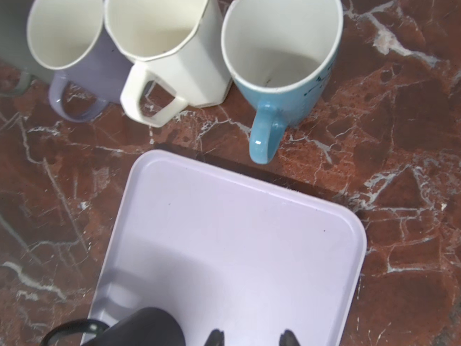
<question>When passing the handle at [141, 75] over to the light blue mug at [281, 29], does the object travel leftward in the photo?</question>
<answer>No</answer>
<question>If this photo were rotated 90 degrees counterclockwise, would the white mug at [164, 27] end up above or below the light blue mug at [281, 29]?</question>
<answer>Below</answer>
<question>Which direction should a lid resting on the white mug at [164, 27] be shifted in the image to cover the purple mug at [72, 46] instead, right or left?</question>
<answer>Left</answer>
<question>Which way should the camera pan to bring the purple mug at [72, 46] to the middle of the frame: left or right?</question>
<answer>Left</answer>
